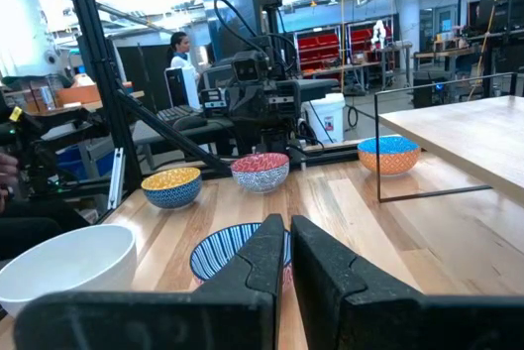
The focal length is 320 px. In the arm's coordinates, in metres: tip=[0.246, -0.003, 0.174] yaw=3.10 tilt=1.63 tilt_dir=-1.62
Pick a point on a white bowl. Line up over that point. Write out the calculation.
White bowl: pixel (82, 261)
Spot straight below the gripper: below the image
Error right in the image ≈ -0.259 m
Error up in the image ≈ 0.255 m
Image right, in the arm's axes = (cos(yaw), sin(yaw)) = (cos(3.10), sin(3.10)) = (-0.999, 0.042)
Image up, in the arm's axes = (-sin(yaw), cos(yaw)) = (-0.042, -0.999)
Move = error right · image right + error up · image up = -0.259 · (-0.999, 0.042) + 0.255 · (-0.042, -0.999) = (0.248, -0.266) m
Target = tip + move = (0.246, -0.003) + (0.248, -0.266) = (0.494, -0.269) m
Distance to move = √(0.248² + (-0.266)²) = 0.364 m
Lined up already (within 0.02 m)? 0.364 ≥ 0.02, so no
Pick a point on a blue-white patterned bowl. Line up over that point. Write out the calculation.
Blue-white patterned bowl: pixel (217, 249)
Spot straight below the gripper: below the image
Error right in the image ≈ -0.083 m
Error up in the image ≈ 0.249 m
Image right, in the arm's axes = (cos(yaw), sin(yaw)) = (cos(3.10), sin(3.10)) = (-0.999, 0.042)
Image up, in the arm's axes = (-sin(yaw), cos(yaw)) = (-0.042, -0.999)
Move = error right · image right + error up · image up = -0.083 · (-0.999, 0.042) + 0.249 · (-0.042, -0.999) = (0.072, -0.252) m
Target = tip + move = (0.246, -0.003) + (0.072, -0.252) = (0.318, -0.255) m
Distance to move = √(0.072² + (-0.252)²) = 0.262 m
Lined up already (within 0.02 m)? 0.262 ≥ 0.02, so no
